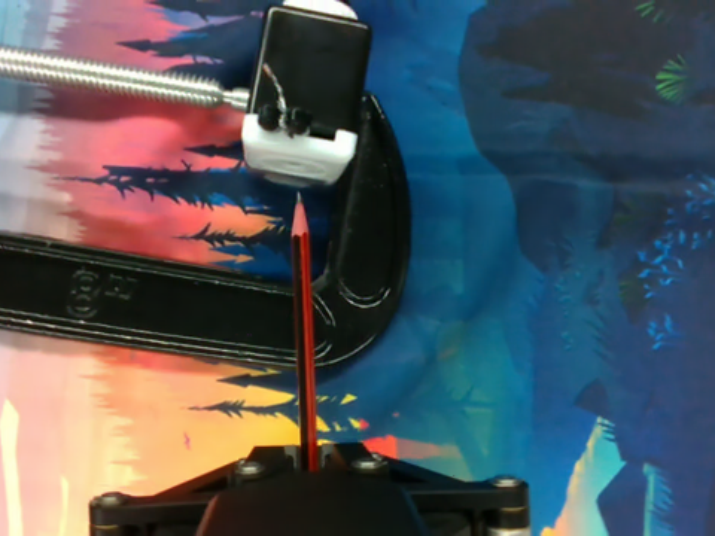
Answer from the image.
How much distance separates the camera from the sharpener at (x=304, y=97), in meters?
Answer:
0.265 meters
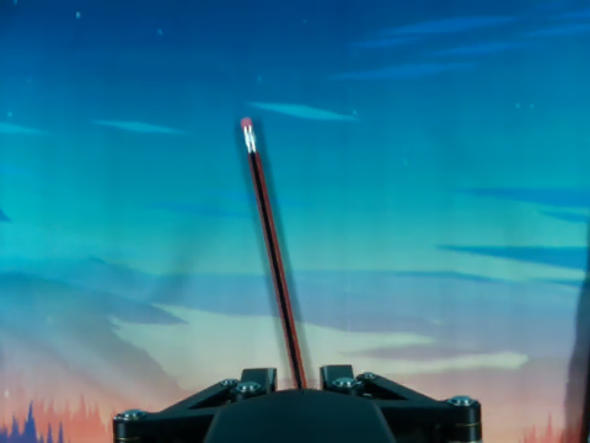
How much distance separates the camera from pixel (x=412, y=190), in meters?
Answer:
0.330 meters
